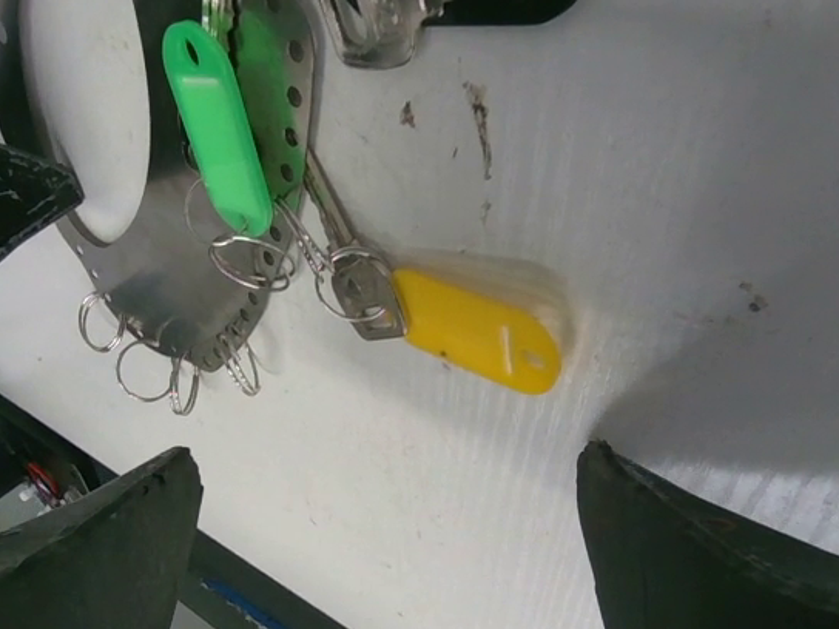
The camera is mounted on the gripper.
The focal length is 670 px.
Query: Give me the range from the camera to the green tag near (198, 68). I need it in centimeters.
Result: 14.0 centimeters
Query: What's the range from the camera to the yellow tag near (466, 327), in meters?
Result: 0.147 meters
